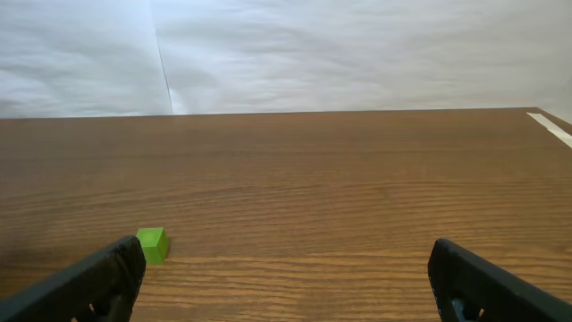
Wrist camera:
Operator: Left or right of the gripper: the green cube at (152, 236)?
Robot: left
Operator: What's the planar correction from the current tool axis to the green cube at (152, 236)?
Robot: left 14.1 cm, then down 13.7 cm
